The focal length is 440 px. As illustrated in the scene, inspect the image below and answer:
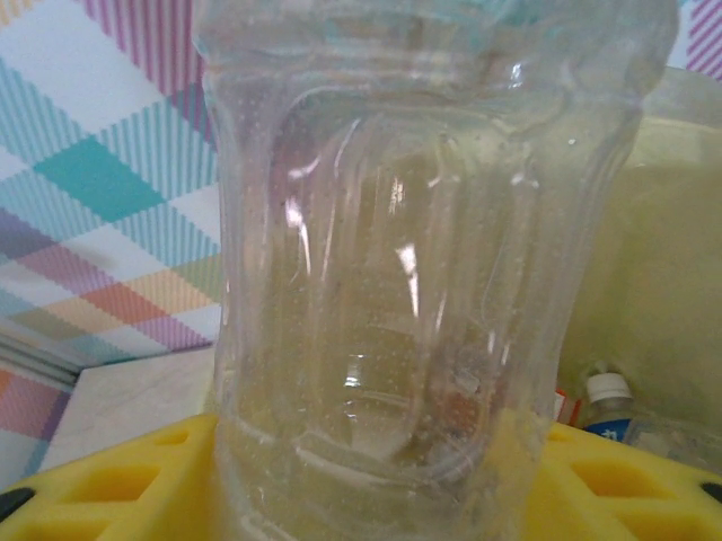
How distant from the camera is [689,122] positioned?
0.17 metres

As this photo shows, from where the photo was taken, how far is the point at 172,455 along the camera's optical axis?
72mm

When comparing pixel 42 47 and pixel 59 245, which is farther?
pixel 59 245

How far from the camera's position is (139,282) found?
566mm

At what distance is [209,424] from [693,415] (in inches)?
13.43

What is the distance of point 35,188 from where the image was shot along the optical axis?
435 millimetres

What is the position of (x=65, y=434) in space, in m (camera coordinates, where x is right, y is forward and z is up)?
(-0.474, 0.718, -0.266)

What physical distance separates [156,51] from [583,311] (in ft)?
1.16

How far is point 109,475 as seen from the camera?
0.231 feet

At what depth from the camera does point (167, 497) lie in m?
0.06

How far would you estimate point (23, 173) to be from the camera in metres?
0.42

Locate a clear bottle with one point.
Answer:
(384,259)

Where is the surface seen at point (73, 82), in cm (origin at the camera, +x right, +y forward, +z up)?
(-21.5, 33.4, 14.4)

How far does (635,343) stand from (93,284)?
606 millimetres

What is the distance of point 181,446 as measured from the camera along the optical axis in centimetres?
7.6

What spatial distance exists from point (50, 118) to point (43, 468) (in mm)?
605

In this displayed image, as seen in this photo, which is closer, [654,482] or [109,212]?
[654,482]
